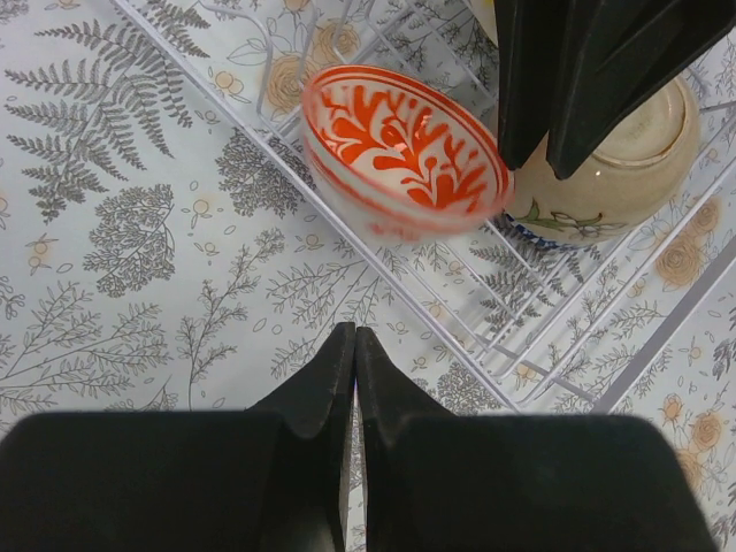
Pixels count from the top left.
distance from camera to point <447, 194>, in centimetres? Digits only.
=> 23.8
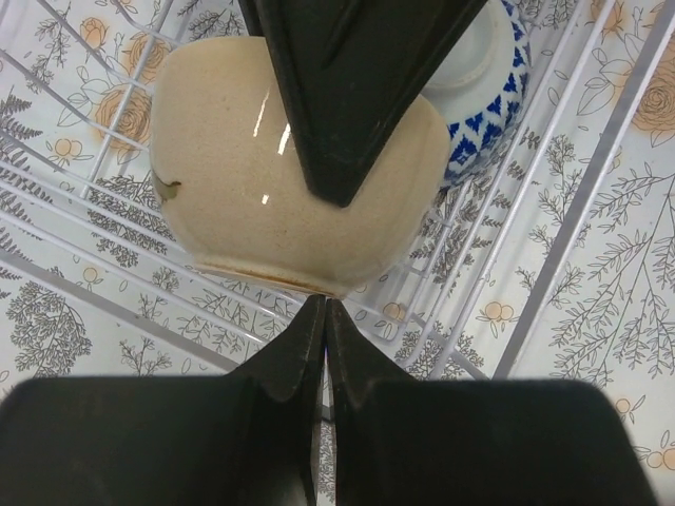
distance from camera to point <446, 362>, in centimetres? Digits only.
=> 24.5
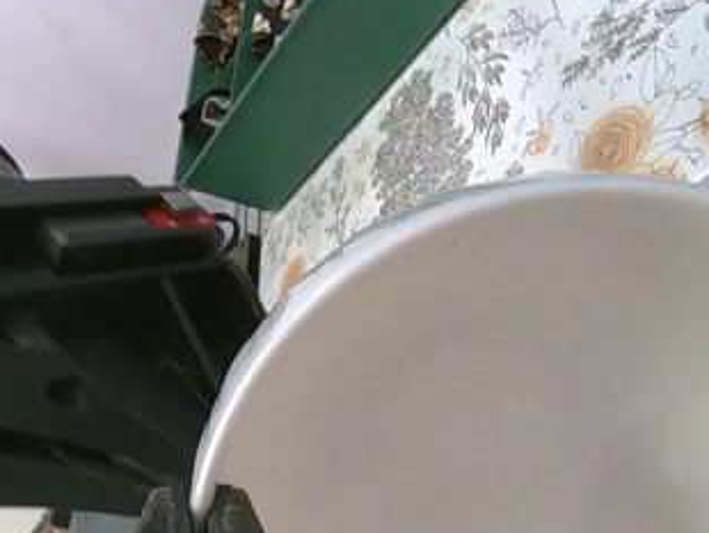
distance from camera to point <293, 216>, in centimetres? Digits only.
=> 69.9
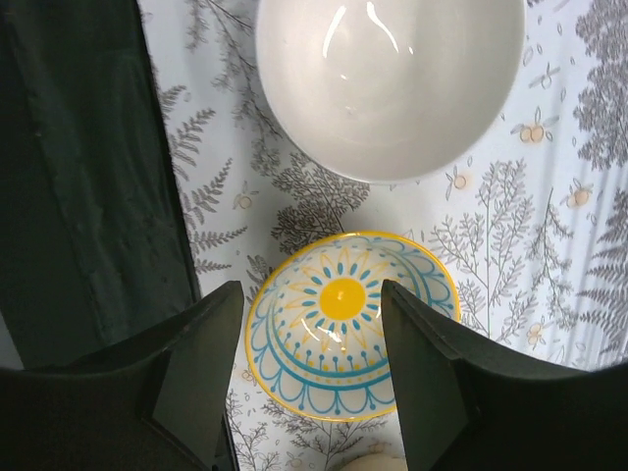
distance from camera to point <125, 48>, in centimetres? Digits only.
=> 20.5
